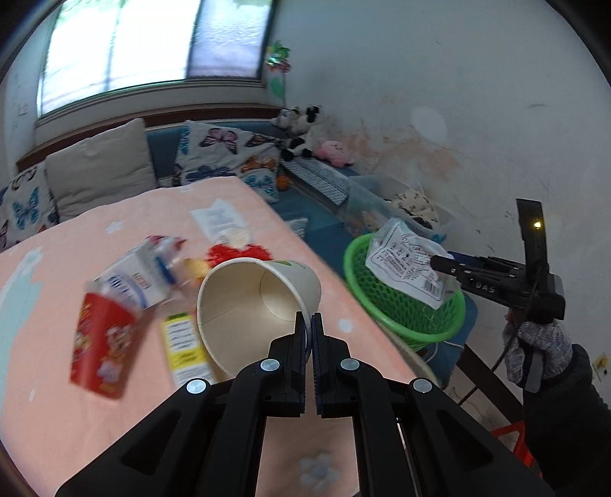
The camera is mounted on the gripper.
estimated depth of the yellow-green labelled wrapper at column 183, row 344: 190 mm.
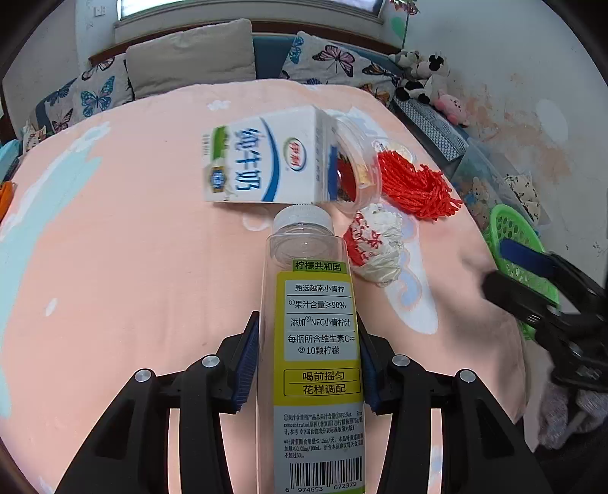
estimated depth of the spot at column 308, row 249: 112 mm.
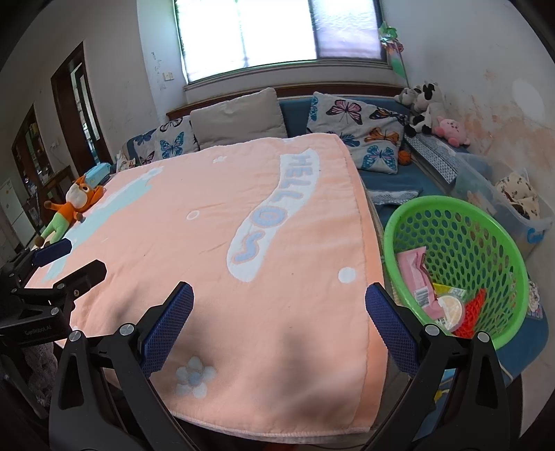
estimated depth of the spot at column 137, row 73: 1135 mm.
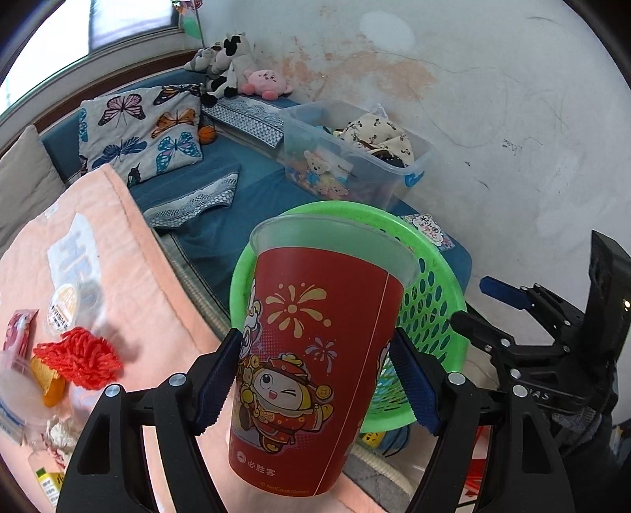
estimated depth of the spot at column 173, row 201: 683 mm.
